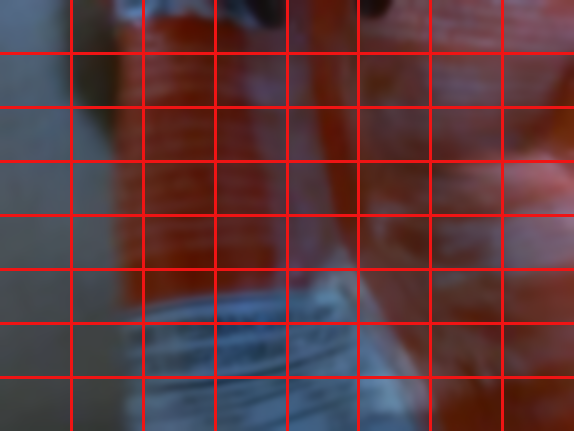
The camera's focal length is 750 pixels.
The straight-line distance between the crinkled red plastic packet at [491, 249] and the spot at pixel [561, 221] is 1.4 centimetres.
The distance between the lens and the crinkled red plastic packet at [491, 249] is 12.3 centimetres.
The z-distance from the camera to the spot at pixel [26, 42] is 14.2 centimetres.
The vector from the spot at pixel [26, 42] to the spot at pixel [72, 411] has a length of 6.7 centimetres.
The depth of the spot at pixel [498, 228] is 12.4 centimetres.
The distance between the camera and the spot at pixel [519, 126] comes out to 12.9 centimetres.
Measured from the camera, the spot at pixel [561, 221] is 12.5 centimetres away.
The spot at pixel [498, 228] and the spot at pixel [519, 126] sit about 1.9 centimetres from each other.
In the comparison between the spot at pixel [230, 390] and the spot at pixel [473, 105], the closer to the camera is the spot at pixel [230, 390].
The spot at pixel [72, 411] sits 12.2 centimetres from the camera.
